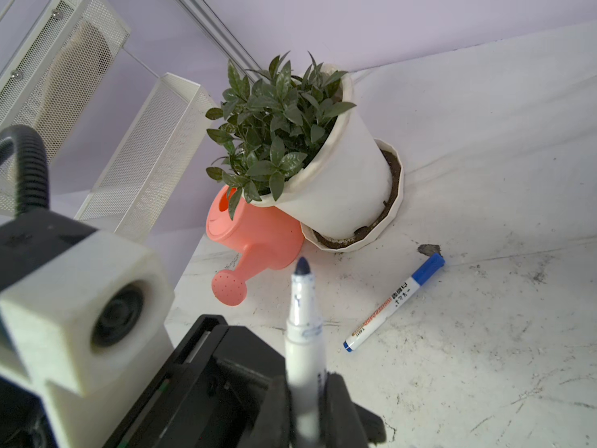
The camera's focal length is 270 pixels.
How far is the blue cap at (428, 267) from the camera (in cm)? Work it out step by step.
Actual size ≈ 3.4 cm
Endpoints: (415, 280), (441, 256)
Apparent size = √((441 - 415)² + (280 - 256)²) = 35 px
Distance = focal length · actual size / apparent size = 270 · 3.4 / 35 = 26.2 cm
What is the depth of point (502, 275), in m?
0.244
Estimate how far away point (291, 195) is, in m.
0.258
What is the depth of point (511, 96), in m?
0.300
